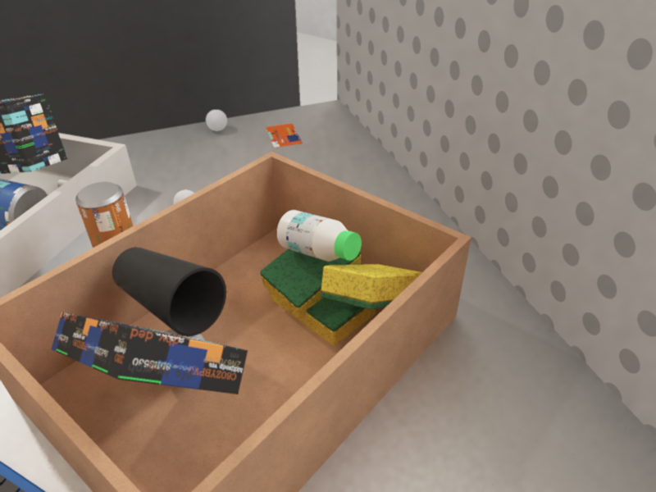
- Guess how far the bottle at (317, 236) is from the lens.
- Roughly 577 millimetres.
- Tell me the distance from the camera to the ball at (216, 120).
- I'd say 1016 millimetres.
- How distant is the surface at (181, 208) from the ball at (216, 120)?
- Just about 429 millimetres.
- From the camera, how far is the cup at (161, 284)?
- Approximately 505 millimetres.
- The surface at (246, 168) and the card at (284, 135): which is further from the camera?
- The card at (284, 135) is further away.
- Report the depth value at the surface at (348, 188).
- The depth is 657 millimetres.
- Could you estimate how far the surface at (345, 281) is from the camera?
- The camera is 557 millimetres from the surface at (345, 281).
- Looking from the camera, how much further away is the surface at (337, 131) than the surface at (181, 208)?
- 401 millimetres farther.
